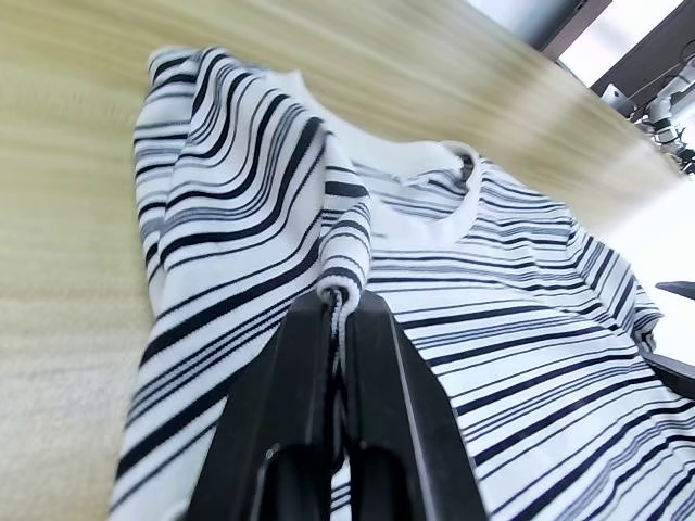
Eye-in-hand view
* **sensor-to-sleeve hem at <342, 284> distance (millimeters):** 86
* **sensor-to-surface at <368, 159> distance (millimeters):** 195
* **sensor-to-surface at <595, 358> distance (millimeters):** 193
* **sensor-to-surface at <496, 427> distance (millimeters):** 139
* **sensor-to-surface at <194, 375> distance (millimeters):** 89
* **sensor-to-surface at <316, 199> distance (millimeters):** 129
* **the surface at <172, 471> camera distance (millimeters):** 80
